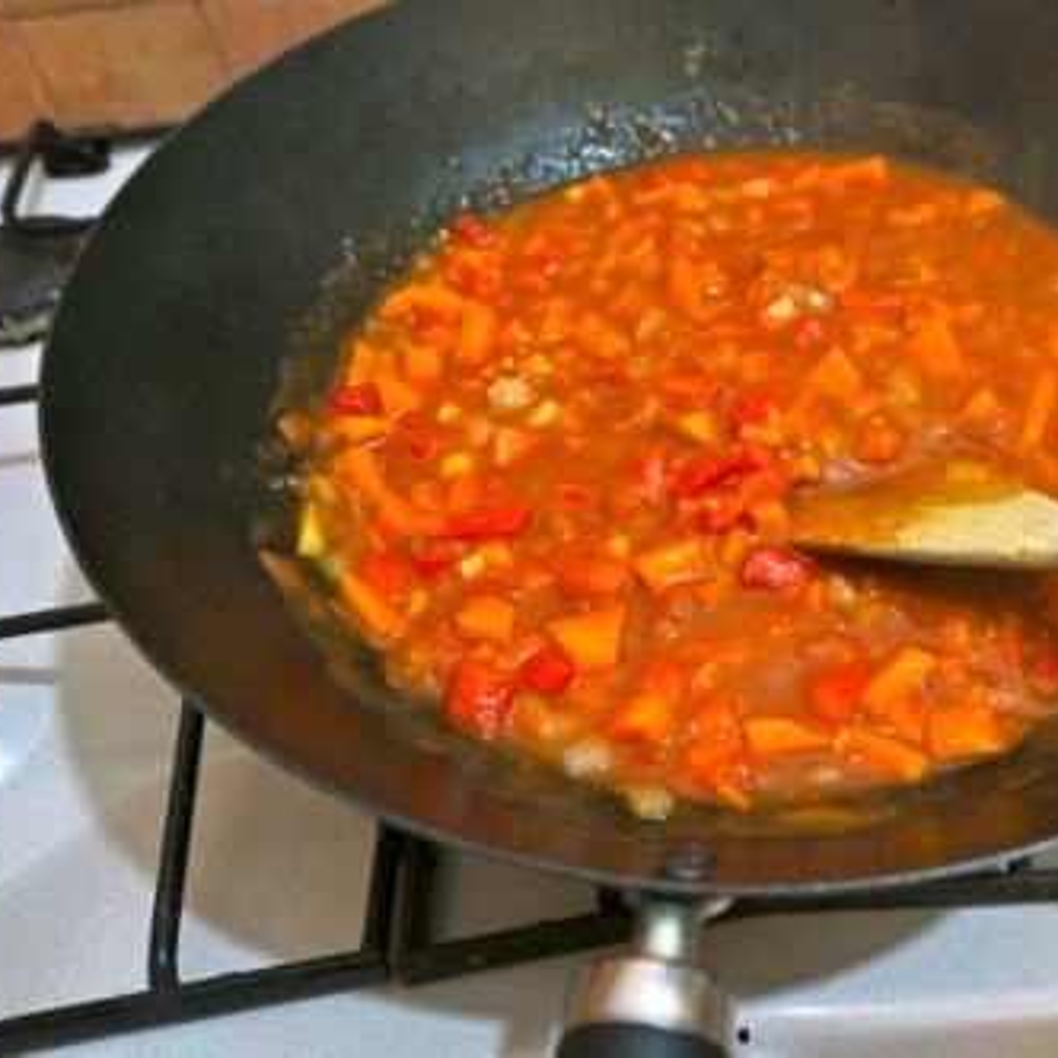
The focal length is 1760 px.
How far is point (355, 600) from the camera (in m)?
0.39
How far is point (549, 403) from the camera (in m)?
0.44
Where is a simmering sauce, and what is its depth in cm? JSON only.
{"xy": [696, 444], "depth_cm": 42.1}
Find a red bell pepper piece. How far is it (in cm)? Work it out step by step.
Position in the image: (489, 524)
Edge pixels: (434, 533), (530, 517)
Size in pixels = √((530 - 434)² + (533 - 517)²) = 97 px
True size ≈ 2.2 cm
Distance = focal length · true size / size in pixels = 1760 · 2.2 / 97 = 39.9 cm
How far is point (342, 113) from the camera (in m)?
0.45
